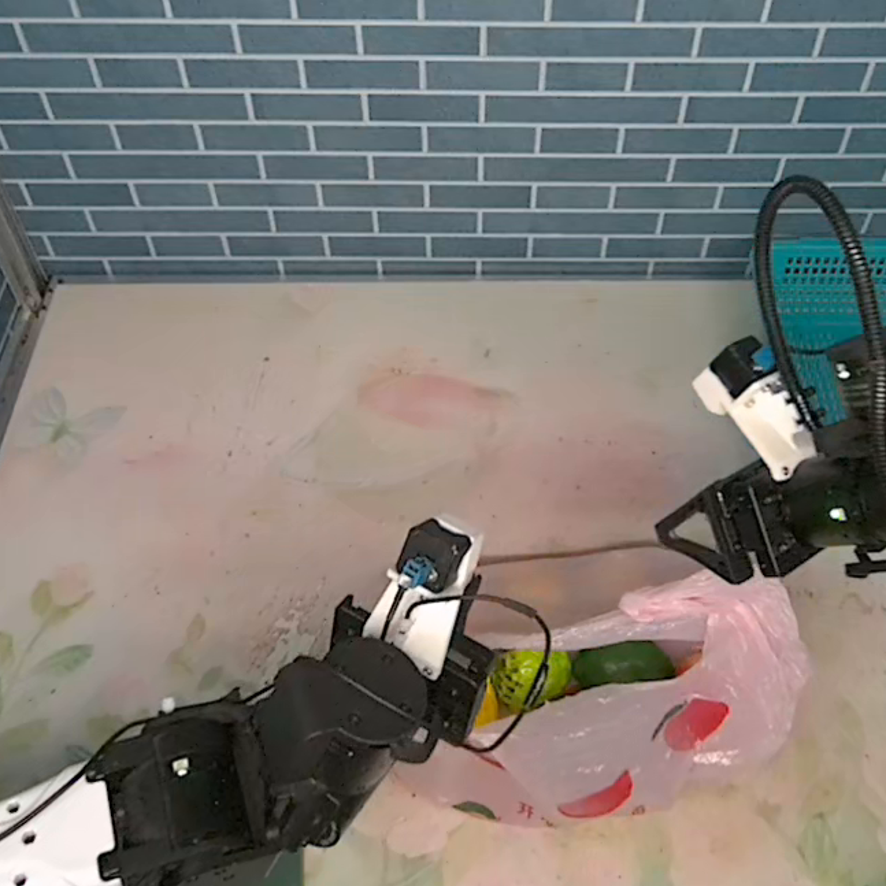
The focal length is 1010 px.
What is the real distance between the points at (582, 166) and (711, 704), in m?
0.629
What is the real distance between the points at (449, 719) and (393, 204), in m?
0.715
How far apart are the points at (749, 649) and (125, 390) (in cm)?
73.0
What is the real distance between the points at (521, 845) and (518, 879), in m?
0.026
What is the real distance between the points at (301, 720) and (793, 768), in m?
0.560
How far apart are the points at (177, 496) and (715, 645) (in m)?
0.569
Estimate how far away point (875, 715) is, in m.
0.901
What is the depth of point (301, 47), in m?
1.034
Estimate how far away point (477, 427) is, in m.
1.109
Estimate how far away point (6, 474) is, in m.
1.071
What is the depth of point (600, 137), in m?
1.119
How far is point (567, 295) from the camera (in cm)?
123.4
